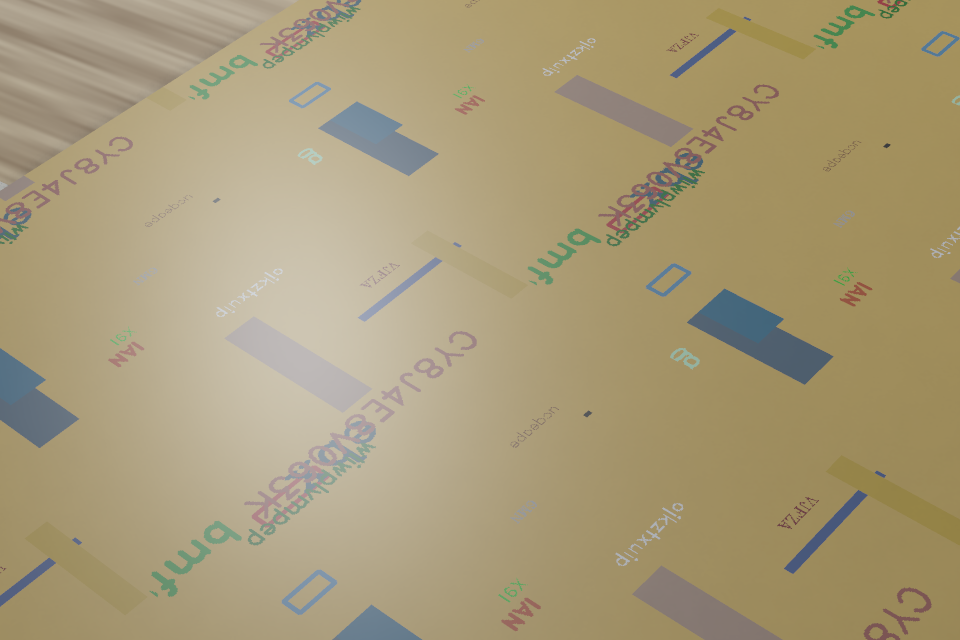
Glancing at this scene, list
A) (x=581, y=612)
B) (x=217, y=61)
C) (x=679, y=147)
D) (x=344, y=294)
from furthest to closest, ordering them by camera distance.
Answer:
(x=217, y=61) → (x=679, y=147) → (x=344, y=294) → (x=581, y=612)

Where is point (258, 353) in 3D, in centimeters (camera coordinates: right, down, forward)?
(-3.7, 0.6, 32.5)

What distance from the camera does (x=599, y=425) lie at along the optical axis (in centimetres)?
30.9

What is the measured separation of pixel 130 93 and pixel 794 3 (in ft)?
0.560

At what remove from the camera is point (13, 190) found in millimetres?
361

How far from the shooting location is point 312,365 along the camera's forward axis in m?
0.322

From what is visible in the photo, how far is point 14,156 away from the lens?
45.7cm

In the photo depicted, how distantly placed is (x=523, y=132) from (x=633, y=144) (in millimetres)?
21

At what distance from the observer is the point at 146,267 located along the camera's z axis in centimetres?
34.3

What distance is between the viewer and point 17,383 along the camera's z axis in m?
0.323

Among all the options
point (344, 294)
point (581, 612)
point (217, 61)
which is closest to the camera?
point (581, 612)

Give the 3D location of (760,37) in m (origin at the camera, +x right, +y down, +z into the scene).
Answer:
(0.056, -0.056, 0.384)

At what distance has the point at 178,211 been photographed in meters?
0.354

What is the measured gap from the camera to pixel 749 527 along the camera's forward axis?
11.48 inches

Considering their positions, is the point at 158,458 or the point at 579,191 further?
the point at 579,191

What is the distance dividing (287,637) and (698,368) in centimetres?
8.3

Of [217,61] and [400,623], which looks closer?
[400,623]

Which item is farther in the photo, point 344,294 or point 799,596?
point 344,294

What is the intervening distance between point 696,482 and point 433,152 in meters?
0.095

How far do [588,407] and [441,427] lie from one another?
0.079 feet

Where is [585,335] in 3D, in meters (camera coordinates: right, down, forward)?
(0.018, 0.003, 0.324)

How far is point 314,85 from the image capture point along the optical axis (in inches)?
14.97

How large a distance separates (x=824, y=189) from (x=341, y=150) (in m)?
0.090
